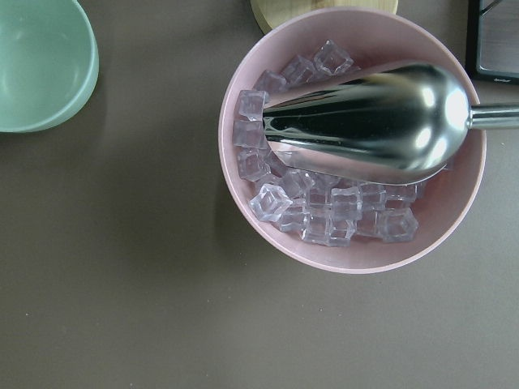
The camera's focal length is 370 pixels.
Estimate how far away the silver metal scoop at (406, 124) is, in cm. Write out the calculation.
Physical span ≈ 14.9 cm
Endpoints: (279, 157), (482, 105)
Apparent span = √((482 - 279)² + (157 - 105)²) = 210 px
Distance = focal length × physical span / apparent span = 370 × 14.9 / 210 = 26.3 cm
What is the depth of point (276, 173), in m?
0.306
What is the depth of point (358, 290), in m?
0.359
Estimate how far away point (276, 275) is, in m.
0.357
